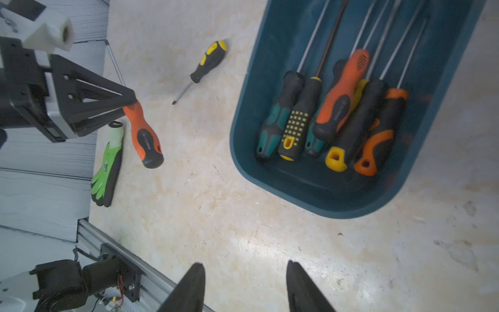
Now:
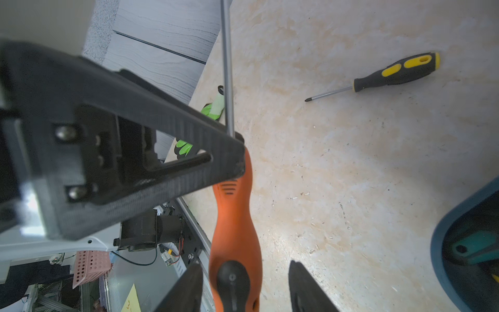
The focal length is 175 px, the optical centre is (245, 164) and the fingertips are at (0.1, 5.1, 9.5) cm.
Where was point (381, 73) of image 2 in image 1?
[200, 64]
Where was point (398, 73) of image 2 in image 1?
[207, 60]
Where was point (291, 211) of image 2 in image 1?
[190, 192]
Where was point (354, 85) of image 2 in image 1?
[192, 79]
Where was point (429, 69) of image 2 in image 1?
[221, 51]
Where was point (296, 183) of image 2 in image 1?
[186, 168]
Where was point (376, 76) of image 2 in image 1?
[199, 67]
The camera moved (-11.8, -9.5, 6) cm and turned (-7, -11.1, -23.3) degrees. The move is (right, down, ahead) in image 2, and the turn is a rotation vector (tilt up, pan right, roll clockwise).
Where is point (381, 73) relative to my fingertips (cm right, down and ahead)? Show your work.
In image 1: (200, 64)
Lens distortion: small
Corrected for the turn = (200, 64) rotated by (7, 11.1, 23.3) degrees = (282, 31)
Shift in x = 282 - 381 = -99 px
Pixels from centre = 282 - 245 = 37 px
Depth = (focal length × move right - pixels from centre × move ahead) / shift = (175 × (-11.8) - 37 × 6) / (-99) = (-2065 - 222) / (-99) = -2287 / (-99) = 23.1 cm
Right of the camera ≈ 18.0 cm
Down from the camera ≈ -11.2 cm
Offset = (right, down, depth) - fingertips = (18.0, -11.2, 23.1) - (0.1, 5.1, 9.5) = (17.9, -16.3, 13.6) cm
Between the fingers? no
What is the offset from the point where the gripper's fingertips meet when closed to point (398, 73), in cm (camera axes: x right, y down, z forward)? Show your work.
In image 1: (207, 60)
Lens distortion: small
Corrected for the turn = (207, 60) rotated by (7, 11.1, 23.3) degrees = (291, 29)
Shift in x = 291 - 398 = -107 px
Pixels from centre = 291 - 245 = 46 px
Depth = (focal length × move right - pixels from centre × move ahead) / shift = (175 × (-11.8) - 46 × 6) / (-107) = (-2065 - 276) / (-107) = -2341 / (-107) = 21.9 cm
Right of the camera ≈ 19.1 cm
Down from the camera ≈ -10.7 cm
Offset = (right, down, depth) - fingertips = (19.1, -10.7, 21.9) - (0.1, 5.1, 9.5) = (19.0, -15.8, 12.4) cm
Between the fingers? no
